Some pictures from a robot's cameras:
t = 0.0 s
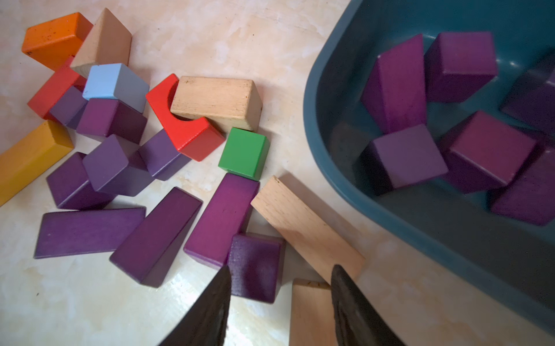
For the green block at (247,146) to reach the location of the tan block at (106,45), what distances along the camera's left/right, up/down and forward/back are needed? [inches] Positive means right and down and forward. -5.4, -3.6, +1.5
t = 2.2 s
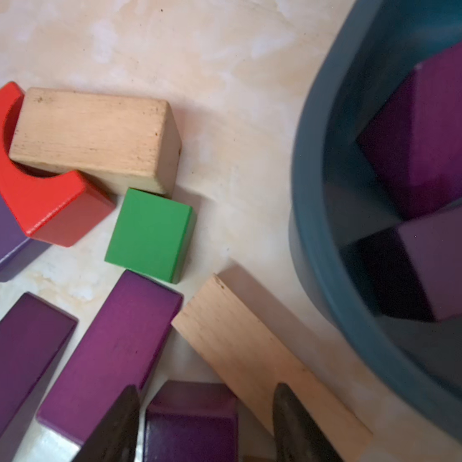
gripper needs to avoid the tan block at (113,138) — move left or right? right
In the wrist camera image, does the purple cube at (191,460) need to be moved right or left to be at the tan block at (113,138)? left
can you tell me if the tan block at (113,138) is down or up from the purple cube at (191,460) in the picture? up
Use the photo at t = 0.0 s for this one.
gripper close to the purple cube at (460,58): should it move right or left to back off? left
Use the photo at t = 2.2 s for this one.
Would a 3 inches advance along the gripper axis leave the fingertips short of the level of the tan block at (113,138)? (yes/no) no
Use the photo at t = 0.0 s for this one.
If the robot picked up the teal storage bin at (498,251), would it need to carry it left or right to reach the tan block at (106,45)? left
